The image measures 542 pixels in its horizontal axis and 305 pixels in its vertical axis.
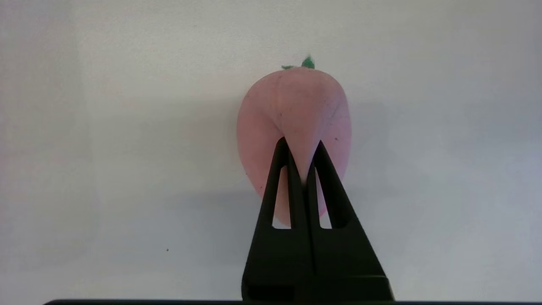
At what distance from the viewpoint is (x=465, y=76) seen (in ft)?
0.737

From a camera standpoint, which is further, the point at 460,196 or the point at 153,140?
the point at 460,196

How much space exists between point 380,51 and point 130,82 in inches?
7.60

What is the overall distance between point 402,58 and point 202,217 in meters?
0.204

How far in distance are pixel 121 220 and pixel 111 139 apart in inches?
2.56

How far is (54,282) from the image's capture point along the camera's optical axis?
0.217 metres

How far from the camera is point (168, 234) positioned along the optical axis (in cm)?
22.1

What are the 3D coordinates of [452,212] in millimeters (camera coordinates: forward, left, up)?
(243, -161, -53)

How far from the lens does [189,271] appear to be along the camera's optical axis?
0.227m

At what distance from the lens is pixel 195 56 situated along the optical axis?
0.663 ft

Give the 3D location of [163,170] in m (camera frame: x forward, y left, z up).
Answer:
(0.214, 0.085, -0.014)

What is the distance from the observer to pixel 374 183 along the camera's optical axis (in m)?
0.230

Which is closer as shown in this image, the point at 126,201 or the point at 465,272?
the point at 126,201

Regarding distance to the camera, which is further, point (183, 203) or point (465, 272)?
point (465, 272)

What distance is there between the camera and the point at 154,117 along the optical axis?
20.8 cm

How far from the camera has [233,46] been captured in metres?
0.203

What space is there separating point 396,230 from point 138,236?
21.8 cm
